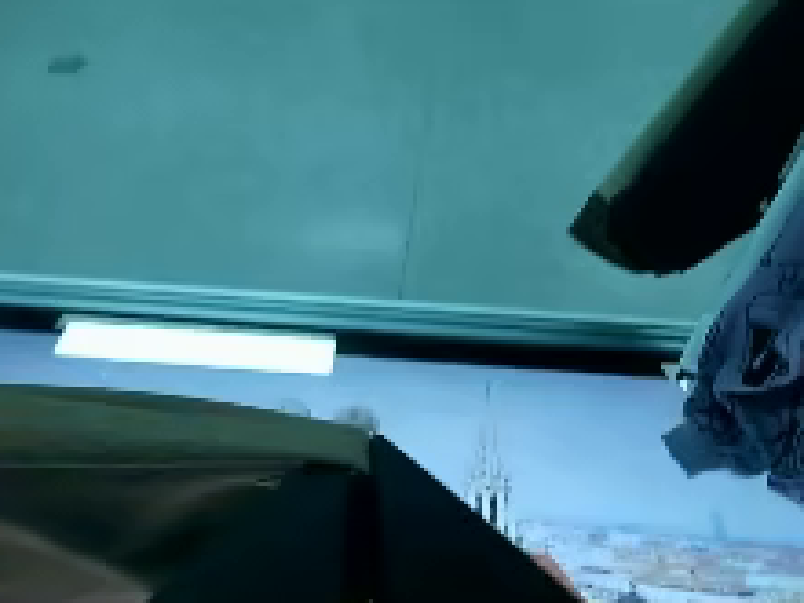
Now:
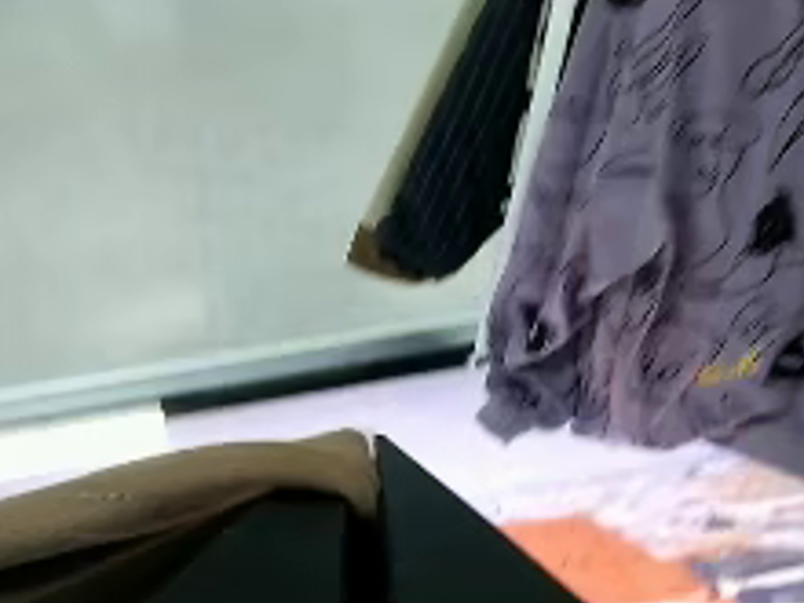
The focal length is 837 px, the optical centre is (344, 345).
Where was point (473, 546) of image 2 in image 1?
on the gripper
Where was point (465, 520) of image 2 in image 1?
on the gripper
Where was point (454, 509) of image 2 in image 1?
on the gripper
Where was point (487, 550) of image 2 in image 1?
on the gripper
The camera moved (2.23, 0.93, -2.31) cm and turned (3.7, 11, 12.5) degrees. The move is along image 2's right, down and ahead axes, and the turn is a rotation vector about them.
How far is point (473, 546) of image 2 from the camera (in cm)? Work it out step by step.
In image 1: it moves with the camera, so can't triangulate
Depth by eye ≈ 14.0 cm
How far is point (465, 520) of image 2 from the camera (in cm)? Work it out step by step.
In image 1: it moves with the camera, so can't triangulate
Depth by eye ≈ 15.3 cm
